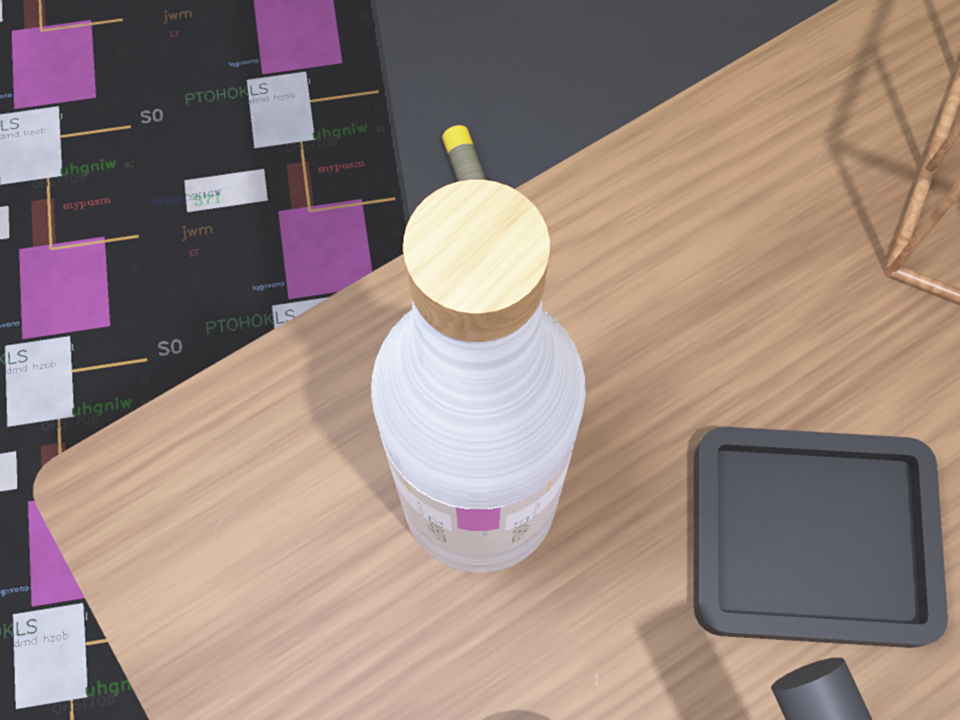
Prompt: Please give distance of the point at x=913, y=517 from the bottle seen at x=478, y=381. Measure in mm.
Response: 249 millimetres.

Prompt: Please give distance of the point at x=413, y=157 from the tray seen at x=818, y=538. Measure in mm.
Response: 230 millimetres.

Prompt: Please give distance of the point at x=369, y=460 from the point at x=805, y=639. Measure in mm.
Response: 178 millimetres.

